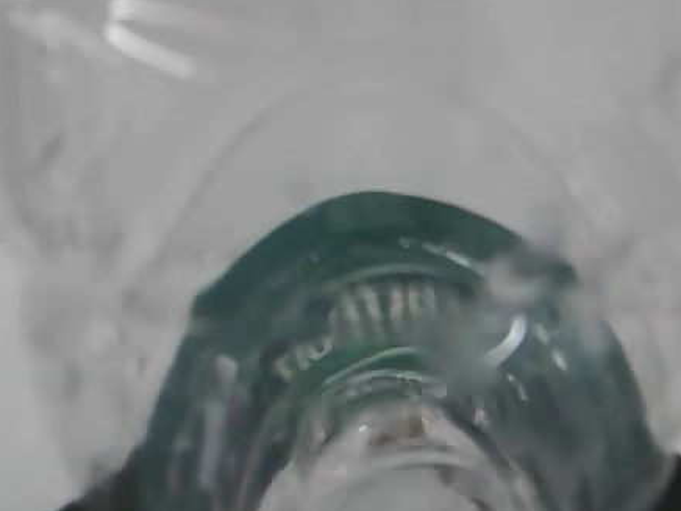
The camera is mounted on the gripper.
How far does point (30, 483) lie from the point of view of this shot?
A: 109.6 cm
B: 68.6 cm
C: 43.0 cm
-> C: 43.0 cm
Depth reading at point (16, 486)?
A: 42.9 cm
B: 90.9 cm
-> A: 42.9 cm
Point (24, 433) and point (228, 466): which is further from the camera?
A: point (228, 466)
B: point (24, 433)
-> B: point (24, 433)
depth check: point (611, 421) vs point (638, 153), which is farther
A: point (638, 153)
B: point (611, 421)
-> A: point (638, 153)
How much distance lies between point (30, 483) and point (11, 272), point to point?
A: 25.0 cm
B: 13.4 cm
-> A: 25.0 cm
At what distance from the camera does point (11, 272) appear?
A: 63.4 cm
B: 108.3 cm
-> A: 63.4 cm
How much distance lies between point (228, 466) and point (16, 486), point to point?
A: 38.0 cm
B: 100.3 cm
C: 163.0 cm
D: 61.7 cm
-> A: 38.0 cm
